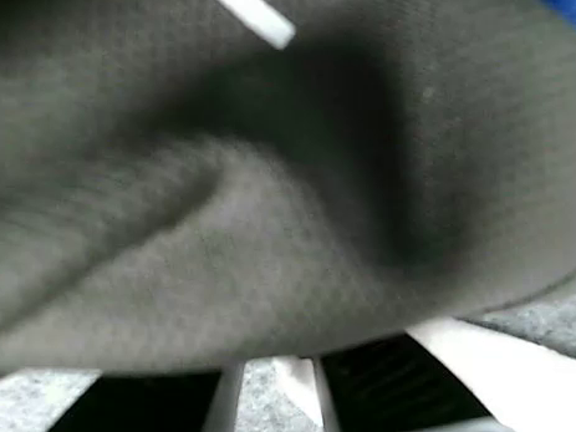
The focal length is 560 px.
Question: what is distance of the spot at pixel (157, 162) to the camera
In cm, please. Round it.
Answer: 7 centimetres

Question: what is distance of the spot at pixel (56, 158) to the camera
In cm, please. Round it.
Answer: 7 centimetres

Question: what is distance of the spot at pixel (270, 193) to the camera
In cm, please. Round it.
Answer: 7 centimetres

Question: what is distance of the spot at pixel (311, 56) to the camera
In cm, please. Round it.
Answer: 7 centimetres

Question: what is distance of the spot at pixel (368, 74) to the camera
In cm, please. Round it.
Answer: 7 centimetres

